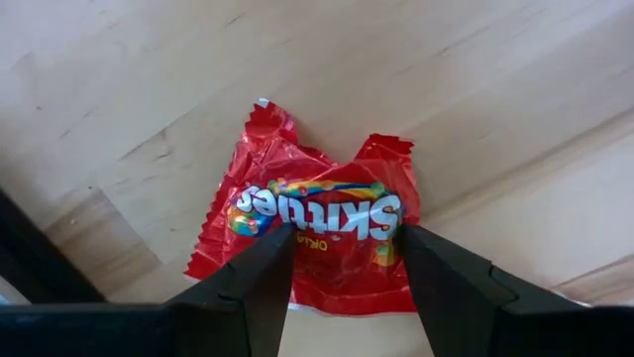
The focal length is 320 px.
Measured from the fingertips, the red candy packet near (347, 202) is 1.8 centimetres away.
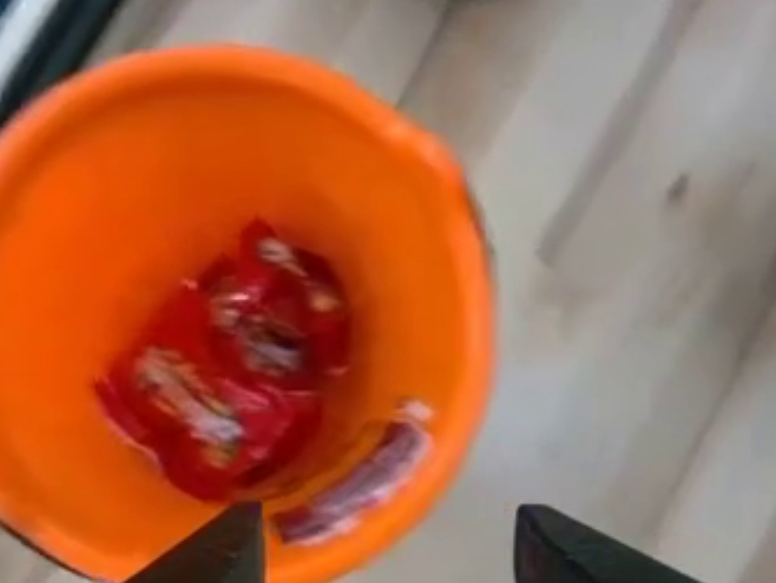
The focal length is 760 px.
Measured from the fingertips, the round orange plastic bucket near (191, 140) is 19.0 centimetres away.
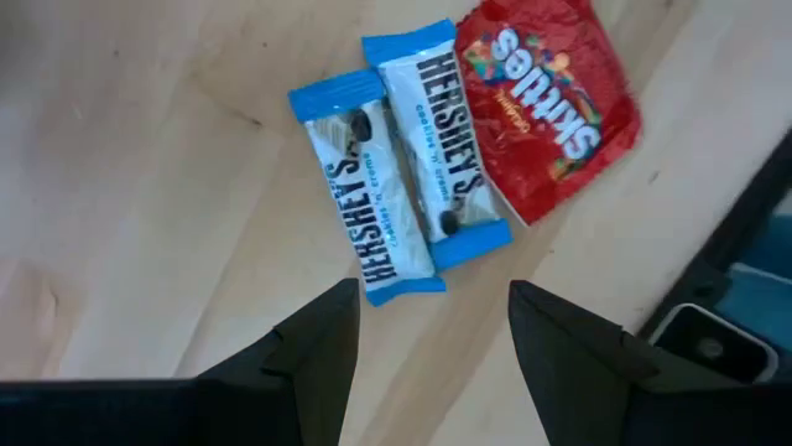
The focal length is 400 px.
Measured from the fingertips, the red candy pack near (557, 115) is 9.3 centimetres away.
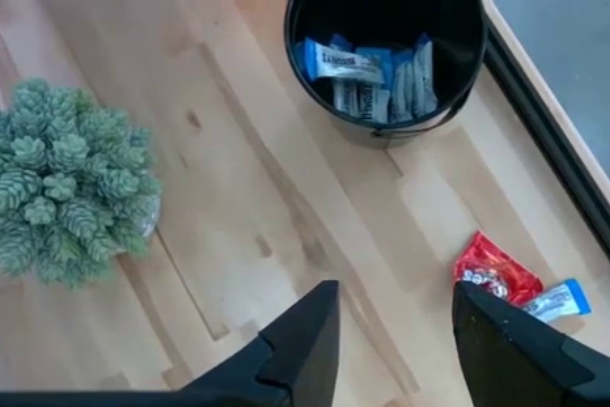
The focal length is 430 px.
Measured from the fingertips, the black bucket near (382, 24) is 35.7 centimetres away.
